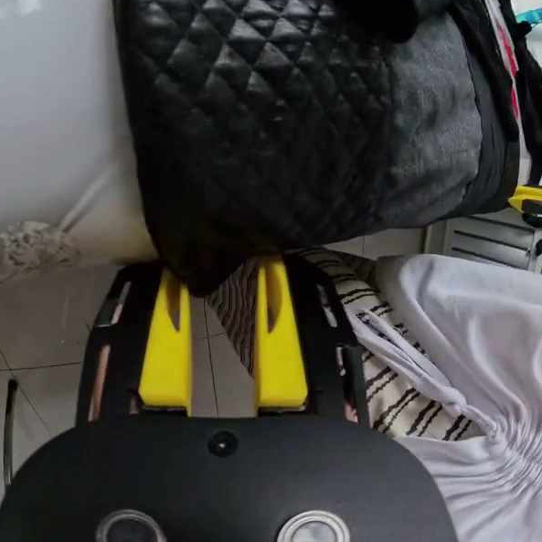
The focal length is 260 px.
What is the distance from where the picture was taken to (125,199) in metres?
0.06

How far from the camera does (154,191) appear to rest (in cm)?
6.2

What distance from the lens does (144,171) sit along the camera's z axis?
58 millimetres

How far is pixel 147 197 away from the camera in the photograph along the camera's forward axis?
0.208 ft
